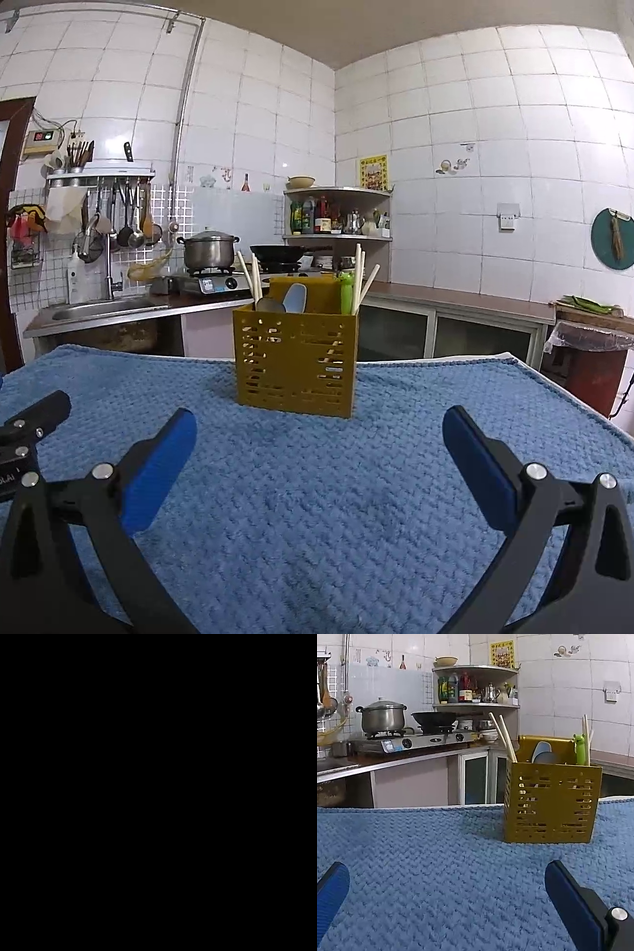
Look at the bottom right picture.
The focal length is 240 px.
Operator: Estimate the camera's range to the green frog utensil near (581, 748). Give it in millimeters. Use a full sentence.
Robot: The green frog utensil near (581, 748) lies at roughly 390 millimeters from the camera.
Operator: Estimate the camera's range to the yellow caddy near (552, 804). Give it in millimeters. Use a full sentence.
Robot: The yellow caddy near (552, 804) lies at roughly 360 millimeters from the camera.
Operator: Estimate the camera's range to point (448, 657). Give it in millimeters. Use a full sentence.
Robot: Point (448, 657) lies at roughly 1771 millimeters from the camera.
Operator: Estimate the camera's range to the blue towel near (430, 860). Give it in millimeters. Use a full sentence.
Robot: The blue towel near (430, 860) lies at roughly 323 millimeters from the camera.
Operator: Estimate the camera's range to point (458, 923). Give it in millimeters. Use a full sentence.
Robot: Point (458, 923) lies at roughly 213 millimeters from the camera.
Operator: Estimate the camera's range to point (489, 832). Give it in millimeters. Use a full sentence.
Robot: Point (489, 832) lies at roughly 415 millimeters from the camera.
